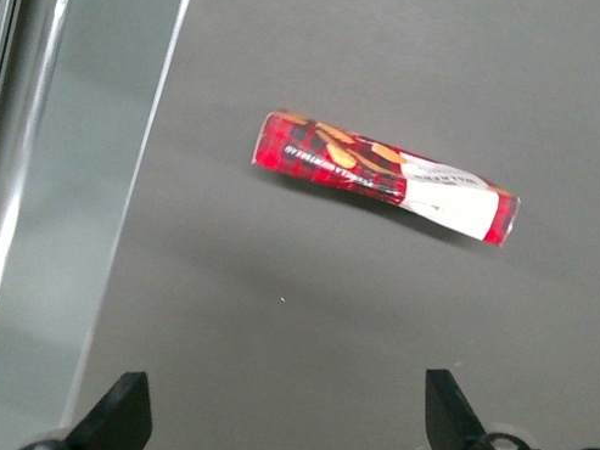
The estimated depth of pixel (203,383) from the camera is 537 millimetres.
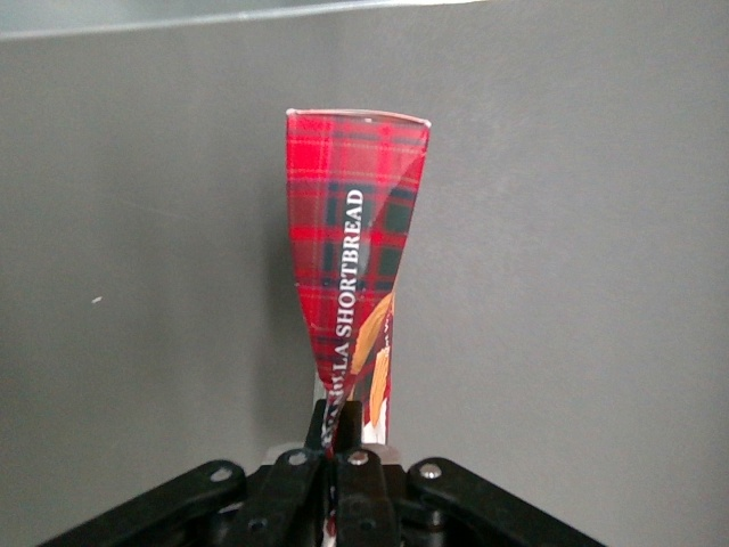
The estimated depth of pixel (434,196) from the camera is 315 millimetres.
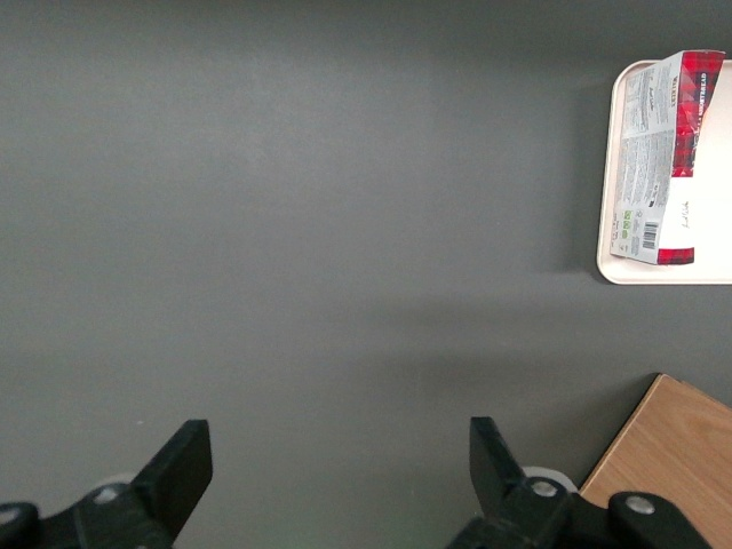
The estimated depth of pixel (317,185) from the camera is 546 millimetres.
